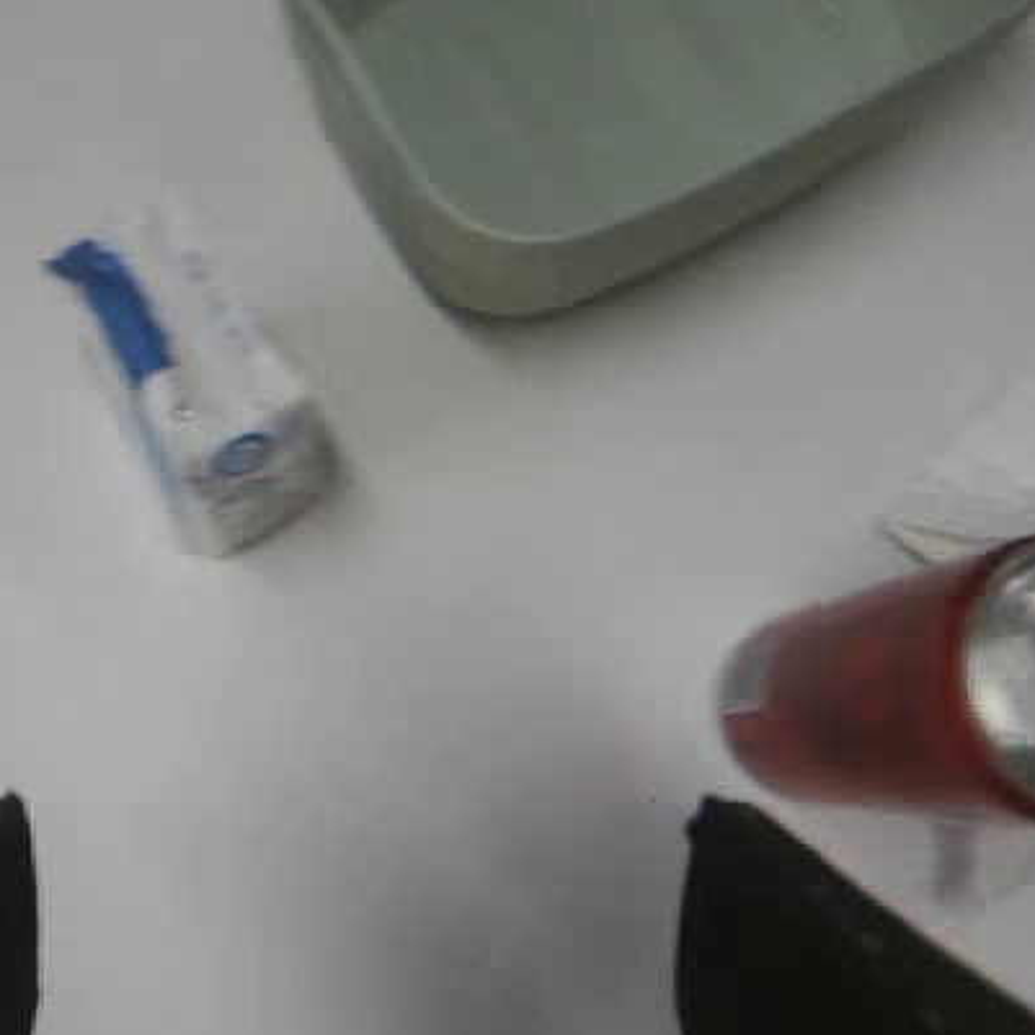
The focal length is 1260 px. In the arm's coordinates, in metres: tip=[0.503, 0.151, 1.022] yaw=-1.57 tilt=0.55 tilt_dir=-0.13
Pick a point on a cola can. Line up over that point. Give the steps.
Cola can: pixel (982, 685)
Spot straight below the gripper: (270, 831)
Gap right in the image ≈ 0.125 m
Gap up in the image ≈ 0.033 m
Image right, in the arm's axes = (cos(yaw), sin(yaw)) = (cos(-1.57), sin(-1.57)) = (0.001, -1.000)
Image up, in the arm's axes = (-sin(yaw), cos(yaw)) = (1.000, 0.001)
Move = gap right × image right + gap up × image up = 0.125 × (0.001, -1.000) + 0.033 × (1.000, 0.001) = (0.033, -0.125) m
Target = tip + move = (0.503, 0.151) + (0.033, -0.125) = (0.536, 0.026) m
Length of the move = √(0.033² + (-0.125)²) = 0.129 m
Lined up before moving (within 0.02 m)? 0.129 ≥ 0.02, so no
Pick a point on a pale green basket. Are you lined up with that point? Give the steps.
Pale green basket: pixel (545, 138)
Spot straight below the gripper: (270, 831)
Gap right in the image ≈ 0.083 m
Gap up in the image ≈ 0.221 m
Image right, in the arm's axes = (cos(yaw), sin(yaw)) = (cos(-1.57), sin(-1.57)) = (0.001, -1.000)
Image up, in the arm's axes = (-sin(yaw), cos(yaw)) = (1.000, 0.001)
Move = gap right × image right + gap up × image up = 0.083 × (0.001, -1.000) + 0.221 × (1.000, 0.001) = (0.221, -0.083) m
Target = tip + move = (0.503, 0.151) + (0.221, -0.083) = (0.724, 0.068) m
Length of the move = √(0.221² + (-0.083)²) = 0.236 m
Lined up (within 0.02 m)? 0.236 ≥ 0.02, so no
